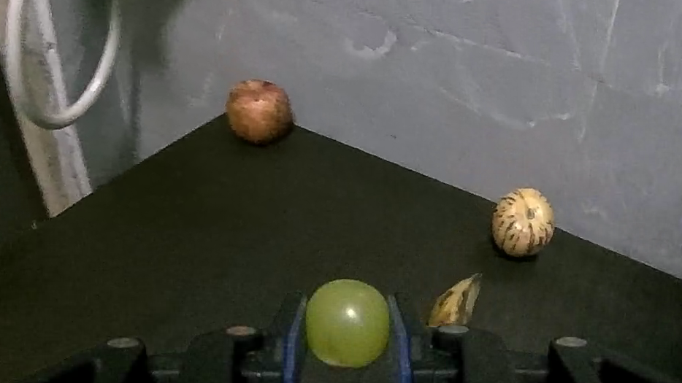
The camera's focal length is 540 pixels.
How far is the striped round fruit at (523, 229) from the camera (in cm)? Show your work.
Real size ≈ 5.5 cm
Opposite edges: (523, 187), (523, 257)
Size in pixels = 257 - 187 = 70 px
Depth = focal length × real size / size in pixels = 540 × 5.5 / 70 = 42.4 cm
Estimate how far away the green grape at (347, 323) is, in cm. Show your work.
Real size ≈ 2.6 cm
Opposite edges: (347, 279), (347, 367)
Size in pixels = 367 - 279 = 88 px
Depth = focal length × real size / size in pixels = 540 × 2.6 / 88 = 16.0 cm
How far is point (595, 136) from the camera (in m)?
0.411
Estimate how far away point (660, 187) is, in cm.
39.7
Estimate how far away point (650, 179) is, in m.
0.399
